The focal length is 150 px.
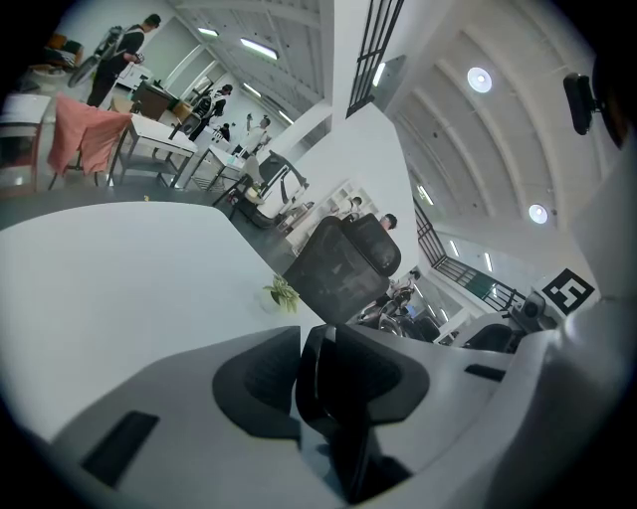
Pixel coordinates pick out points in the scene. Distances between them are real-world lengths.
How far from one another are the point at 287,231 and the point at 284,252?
0.646 meters

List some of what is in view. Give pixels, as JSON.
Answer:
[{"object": "black handle", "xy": [333, 398]}]

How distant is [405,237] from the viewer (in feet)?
11.242

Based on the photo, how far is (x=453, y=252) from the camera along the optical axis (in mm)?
5788

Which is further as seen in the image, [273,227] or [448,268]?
[448,268]

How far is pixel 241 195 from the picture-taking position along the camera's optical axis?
1583mm

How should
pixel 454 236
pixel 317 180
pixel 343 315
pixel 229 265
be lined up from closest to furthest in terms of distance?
1. pixel 229 265
2. pixel 343 315
3. pixel 317 180
4. pixel 454 236

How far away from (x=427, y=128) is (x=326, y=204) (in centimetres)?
518.4

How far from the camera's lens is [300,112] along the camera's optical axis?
12.140ft

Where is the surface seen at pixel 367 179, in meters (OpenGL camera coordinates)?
(1.152, 1.578, -3.103)

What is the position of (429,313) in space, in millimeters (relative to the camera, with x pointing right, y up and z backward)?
(4734, -2681, -5169)

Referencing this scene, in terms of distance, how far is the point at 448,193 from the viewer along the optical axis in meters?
5.141

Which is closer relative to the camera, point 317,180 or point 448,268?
point 317,180

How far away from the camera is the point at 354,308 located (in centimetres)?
76.7

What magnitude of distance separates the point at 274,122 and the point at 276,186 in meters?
4.634

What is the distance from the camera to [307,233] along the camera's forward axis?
2987 mm

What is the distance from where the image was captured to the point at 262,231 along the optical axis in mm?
2361

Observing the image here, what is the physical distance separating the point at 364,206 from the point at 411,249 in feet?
5.572
